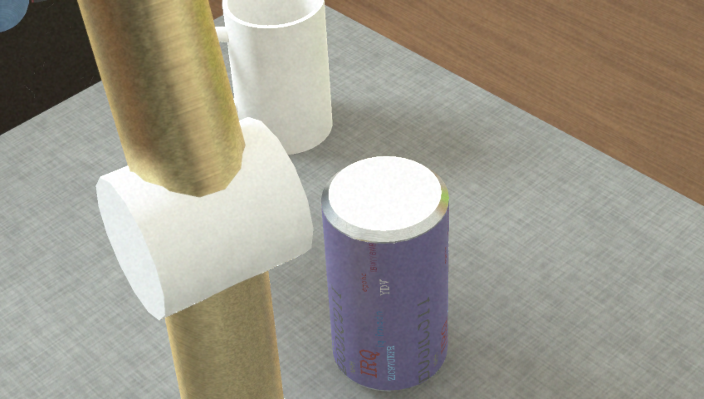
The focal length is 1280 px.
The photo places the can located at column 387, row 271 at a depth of 64.8 cm.
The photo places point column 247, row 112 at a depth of 86.3 cm.
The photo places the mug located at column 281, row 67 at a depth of 82.8 cm.
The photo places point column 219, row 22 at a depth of 100.2 cm.
